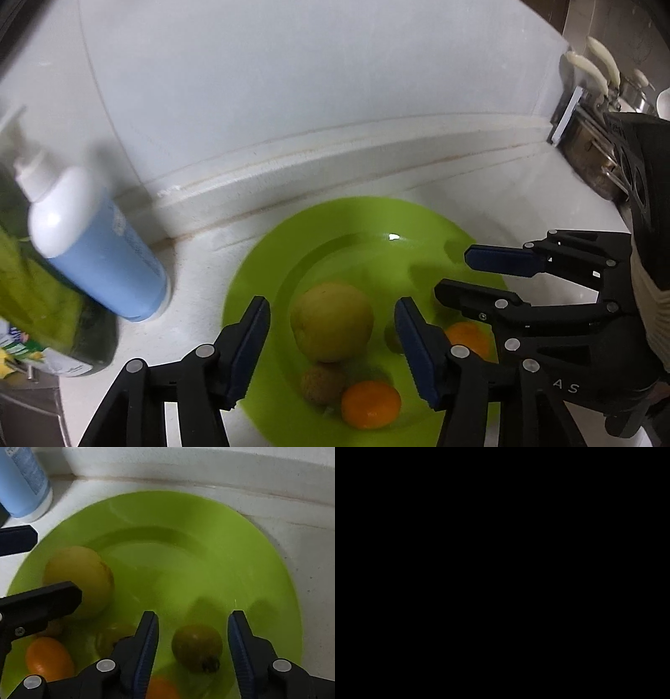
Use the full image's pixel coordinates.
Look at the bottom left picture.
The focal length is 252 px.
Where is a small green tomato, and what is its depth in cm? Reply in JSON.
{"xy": [196, 647], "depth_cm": 12.7}
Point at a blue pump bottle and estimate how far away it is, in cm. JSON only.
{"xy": [6, 461], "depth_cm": 17.5}
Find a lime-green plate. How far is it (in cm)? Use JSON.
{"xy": [255, 555], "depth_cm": 16.5}
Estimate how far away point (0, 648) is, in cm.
6.8
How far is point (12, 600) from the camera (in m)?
0.085
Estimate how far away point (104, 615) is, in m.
0.166
